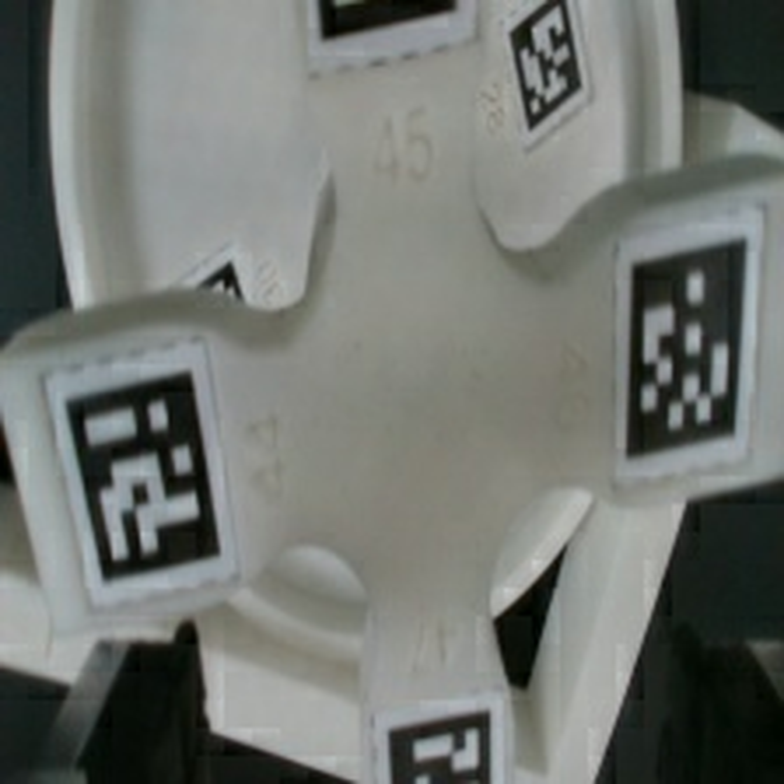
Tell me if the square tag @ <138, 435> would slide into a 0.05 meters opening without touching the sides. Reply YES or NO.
YES.
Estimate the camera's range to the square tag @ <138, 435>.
I'd say 0.088 meters.
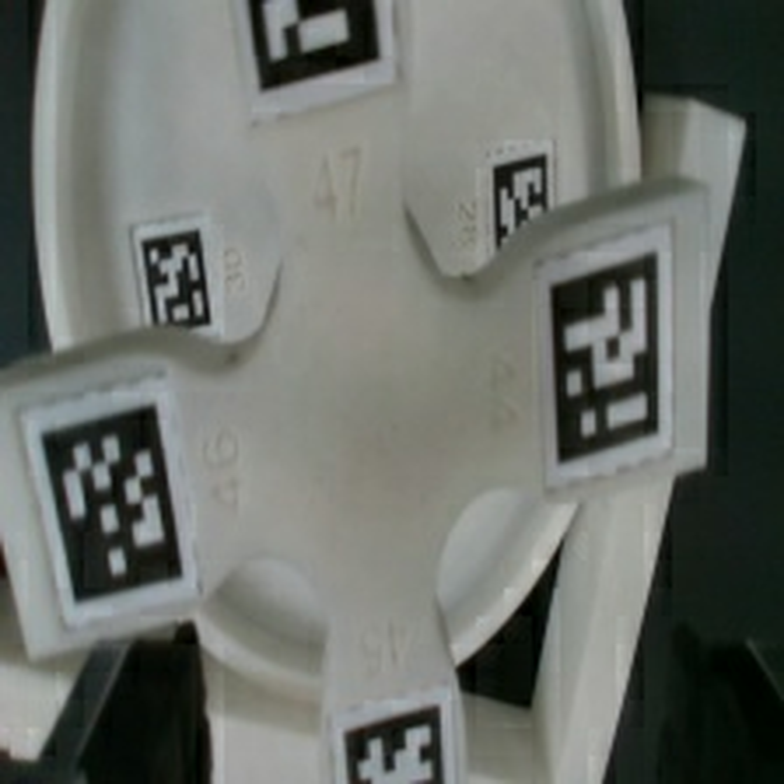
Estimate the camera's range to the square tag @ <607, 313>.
I'd say 0.099 meters.
